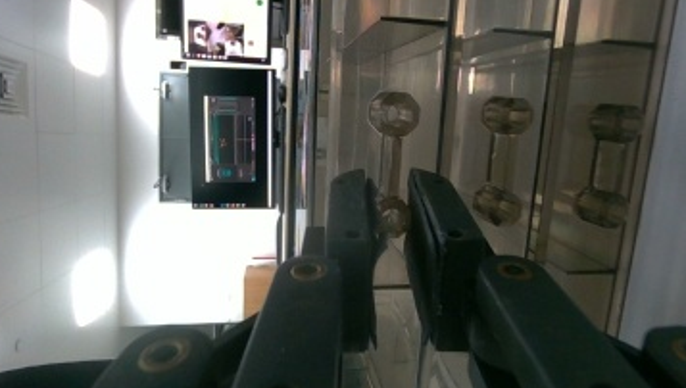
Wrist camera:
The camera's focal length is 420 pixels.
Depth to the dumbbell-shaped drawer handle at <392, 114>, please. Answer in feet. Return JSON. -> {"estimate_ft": 0.3}
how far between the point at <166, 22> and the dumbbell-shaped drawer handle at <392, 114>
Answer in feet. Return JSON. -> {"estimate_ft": 7.6}
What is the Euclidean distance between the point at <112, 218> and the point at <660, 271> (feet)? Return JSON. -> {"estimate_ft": 10.6}
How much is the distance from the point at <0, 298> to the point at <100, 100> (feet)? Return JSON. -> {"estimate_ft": 4.2}
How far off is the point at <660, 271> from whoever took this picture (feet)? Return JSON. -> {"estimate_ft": 0.4}
